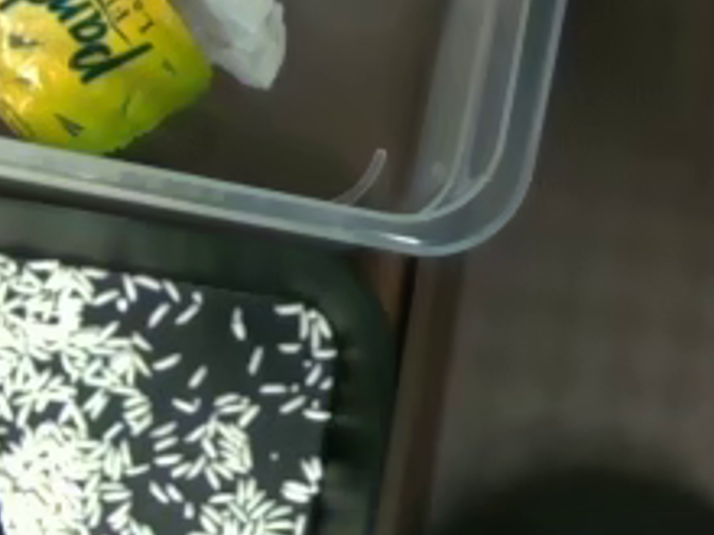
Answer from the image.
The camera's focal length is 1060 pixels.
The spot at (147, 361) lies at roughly 273 millimetres from the camera.
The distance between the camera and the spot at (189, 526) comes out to 271 millimetres.
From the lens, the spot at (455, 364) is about 280 millimetres away.
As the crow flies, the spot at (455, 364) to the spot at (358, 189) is 53 millimetres.
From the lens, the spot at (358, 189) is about 282 millimetres away.
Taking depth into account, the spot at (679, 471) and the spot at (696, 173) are 83 millimetres apart.
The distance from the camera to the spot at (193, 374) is 274 millimetres.
